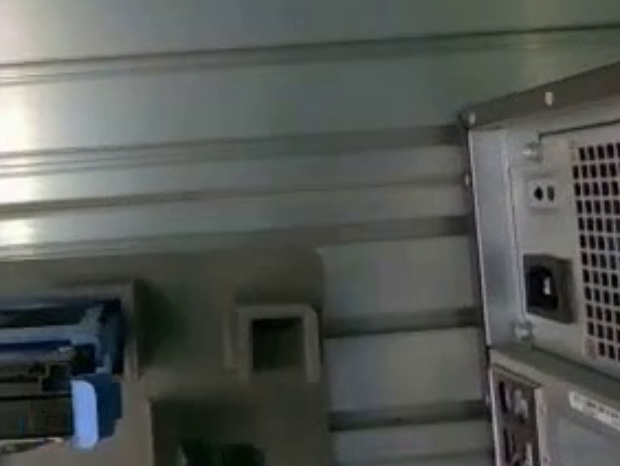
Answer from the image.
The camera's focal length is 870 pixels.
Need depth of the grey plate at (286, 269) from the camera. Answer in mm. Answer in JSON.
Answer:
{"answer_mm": 375}
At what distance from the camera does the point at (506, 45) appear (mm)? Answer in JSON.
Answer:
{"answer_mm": 393}
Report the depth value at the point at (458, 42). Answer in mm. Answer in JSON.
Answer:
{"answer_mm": 389}
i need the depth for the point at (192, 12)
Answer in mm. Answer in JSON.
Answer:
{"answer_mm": 367}
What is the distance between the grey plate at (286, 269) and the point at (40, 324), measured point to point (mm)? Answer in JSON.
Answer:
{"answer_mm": 121}
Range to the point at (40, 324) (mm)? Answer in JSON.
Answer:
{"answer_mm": 286}
